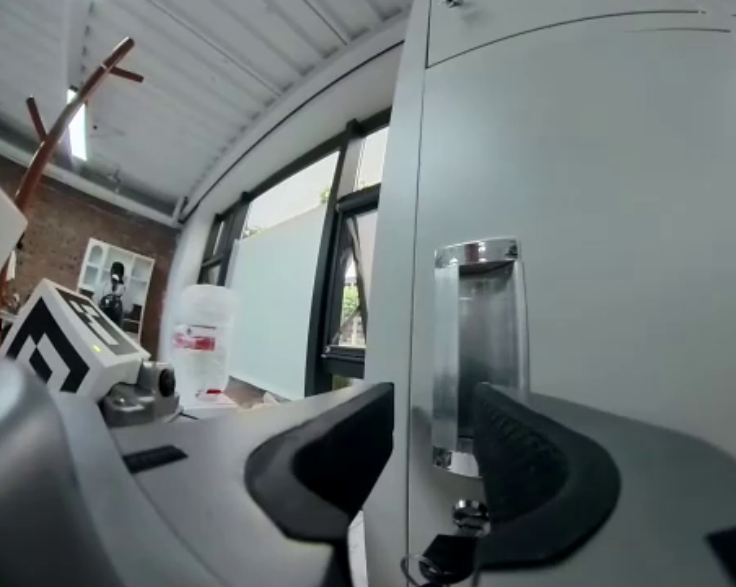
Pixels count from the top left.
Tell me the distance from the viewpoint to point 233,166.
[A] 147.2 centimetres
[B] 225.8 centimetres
B
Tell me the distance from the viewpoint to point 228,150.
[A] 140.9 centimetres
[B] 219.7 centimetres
B
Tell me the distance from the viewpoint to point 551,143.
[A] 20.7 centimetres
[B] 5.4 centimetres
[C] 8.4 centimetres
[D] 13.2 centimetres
C
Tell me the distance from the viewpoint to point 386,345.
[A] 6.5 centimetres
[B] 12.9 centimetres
B
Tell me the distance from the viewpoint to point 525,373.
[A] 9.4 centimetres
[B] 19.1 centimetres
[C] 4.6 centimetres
A
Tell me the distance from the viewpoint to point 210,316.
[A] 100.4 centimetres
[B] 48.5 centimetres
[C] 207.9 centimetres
A
